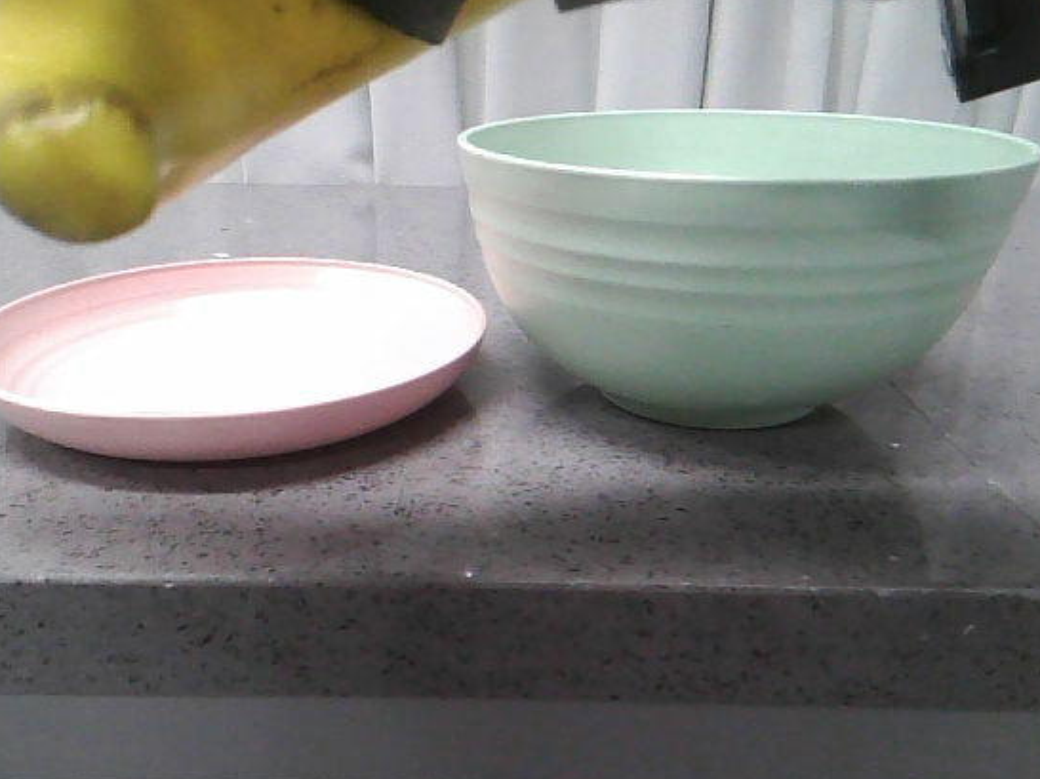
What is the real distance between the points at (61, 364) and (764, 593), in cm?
29.6
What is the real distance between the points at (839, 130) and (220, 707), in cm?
34.3
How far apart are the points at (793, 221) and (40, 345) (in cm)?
30.1
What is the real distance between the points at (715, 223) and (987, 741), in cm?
18.3
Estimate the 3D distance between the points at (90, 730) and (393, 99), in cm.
64.0
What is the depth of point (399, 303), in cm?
44.1
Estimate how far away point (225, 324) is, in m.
0.444
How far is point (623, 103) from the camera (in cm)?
80.2
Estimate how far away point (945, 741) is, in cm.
29.4
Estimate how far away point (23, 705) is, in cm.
29.3
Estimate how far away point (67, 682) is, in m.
0.267
